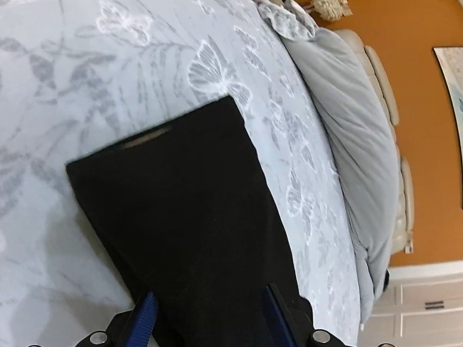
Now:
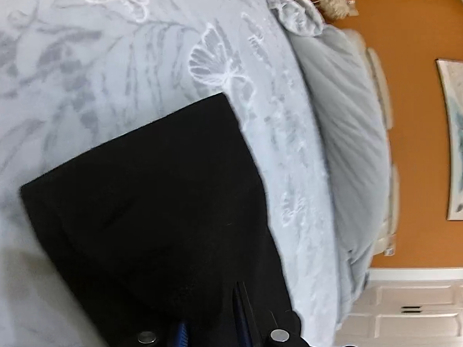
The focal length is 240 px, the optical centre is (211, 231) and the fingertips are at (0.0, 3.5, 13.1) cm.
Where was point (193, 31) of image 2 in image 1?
[189, 49]
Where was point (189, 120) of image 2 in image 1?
[198, 120]
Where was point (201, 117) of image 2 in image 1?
[209, 116]
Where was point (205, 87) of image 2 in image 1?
[203, 94]
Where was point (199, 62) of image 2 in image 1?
[196, 74]
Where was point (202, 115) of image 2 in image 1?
[210, 115]
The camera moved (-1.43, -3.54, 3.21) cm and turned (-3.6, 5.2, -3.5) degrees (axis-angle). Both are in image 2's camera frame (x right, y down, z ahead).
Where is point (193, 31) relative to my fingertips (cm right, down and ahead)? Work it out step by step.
Match in image 1: (189, 49)
Lens distortion: too large to triangulate
Estimated depth ≈ 18.3 cm
Right of the camera ≈ -1.9 cm
Down from the camera ≈ -20.8 cm
Offset = (right, down, depth) − fingertips = (-1.9, -20.8, 18.3) − (0.0, 3.5, 13.1) = (-1.9, -24.3, 5.2) cm
Between the fingers? no
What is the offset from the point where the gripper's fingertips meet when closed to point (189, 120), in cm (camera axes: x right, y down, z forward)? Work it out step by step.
Match in image 1: (198, 120)
Lens distortion: too large to triangulate
Estimated depth ≈ 16.7 cm
Right of the camera ≈ -1.7 cm
Down from the camera ≈ -8.4 cm
Offset = (right, down, depth) − fingertips = (-1.7, -8.4, 16.7) − (0.0, 3.5, 13.1) = (-1.7, -11.9, 3.6) cm
Between the fingers? no
